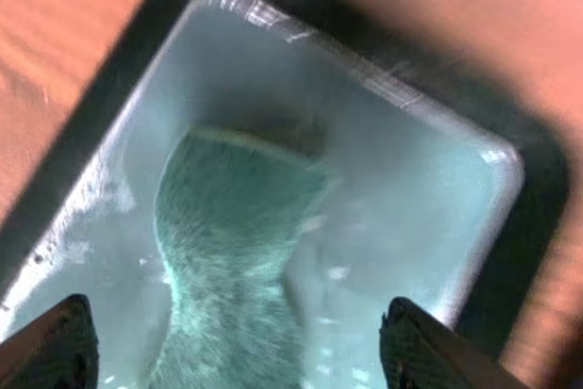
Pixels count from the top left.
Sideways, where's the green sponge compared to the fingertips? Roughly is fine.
2 millimeters right.

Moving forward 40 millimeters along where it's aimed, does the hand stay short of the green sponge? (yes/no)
Yes.

